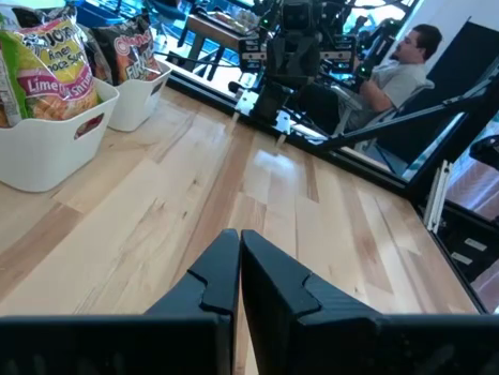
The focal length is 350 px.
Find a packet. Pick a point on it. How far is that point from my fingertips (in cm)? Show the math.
Where the fingertips would meet: pixel (239, 246), depth ≈ 11.0 cm
Packet: pixel (38, 58), depth ≈ 28.2 cm
Ahead = object depth − fingertip depth = 28.2 − 11.0 = 17.2 cm
Right of the fingertips ≈ -14.9 cm
Down from the fingertips ≈ -12.3 cm
Total distance = √(ahead² + right² + down²) = √(17.2² + (-14.9)² + (-12.3)²) = 25.9 cm
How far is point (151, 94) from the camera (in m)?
0.50
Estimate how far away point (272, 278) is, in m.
0.07
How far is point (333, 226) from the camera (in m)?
0.51
